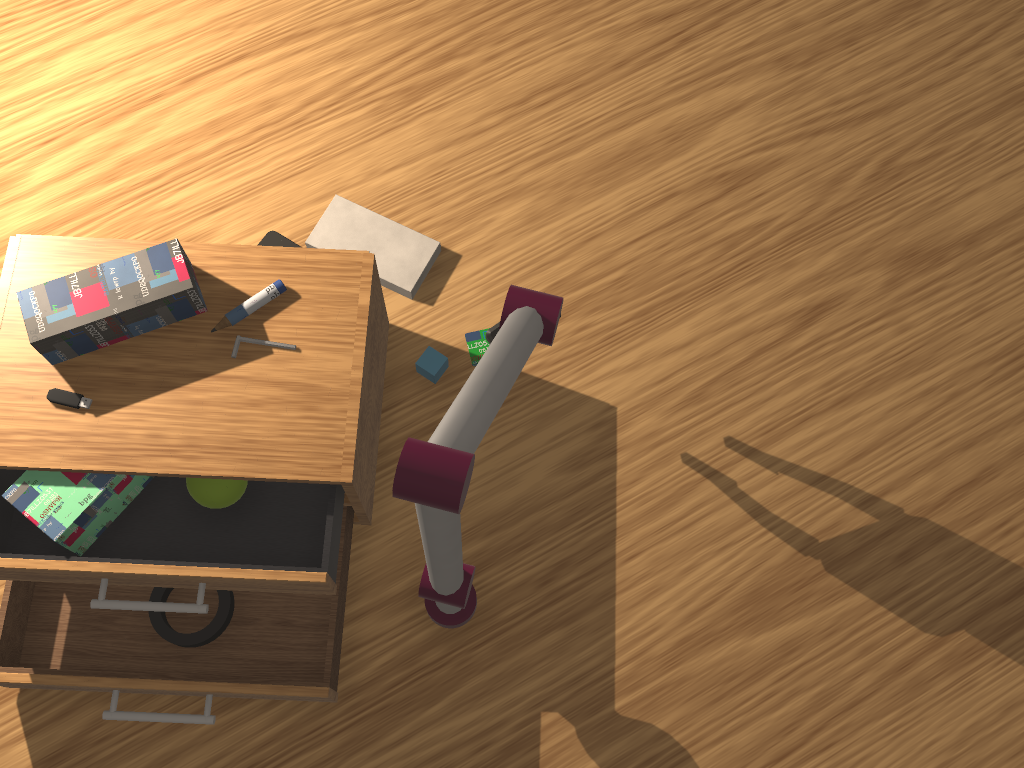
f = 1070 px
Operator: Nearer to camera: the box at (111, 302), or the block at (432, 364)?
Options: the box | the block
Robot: the box
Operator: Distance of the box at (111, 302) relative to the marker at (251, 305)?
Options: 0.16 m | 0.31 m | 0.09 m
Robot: 0.16 m
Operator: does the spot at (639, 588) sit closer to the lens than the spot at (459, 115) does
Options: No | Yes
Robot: Yes
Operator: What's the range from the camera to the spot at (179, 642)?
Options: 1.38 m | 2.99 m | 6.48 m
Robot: 1.38 m
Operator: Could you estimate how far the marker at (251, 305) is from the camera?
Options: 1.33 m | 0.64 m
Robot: 1.33 m
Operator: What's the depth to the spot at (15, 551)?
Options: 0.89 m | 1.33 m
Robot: 1.33 m
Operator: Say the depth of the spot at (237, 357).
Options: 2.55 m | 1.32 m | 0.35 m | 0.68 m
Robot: 1.32 m
